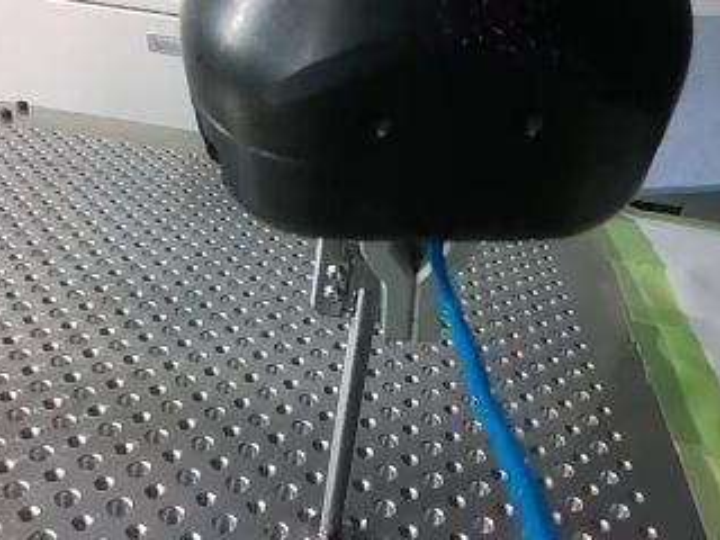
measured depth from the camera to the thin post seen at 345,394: 22.0cm.
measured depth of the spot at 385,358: 36.6cm.
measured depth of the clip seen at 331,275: 19.8cm.
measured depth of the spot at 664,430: 34.3cm.
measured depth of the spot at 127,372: 32.8cm.
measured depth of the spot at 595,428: 33.7cm.
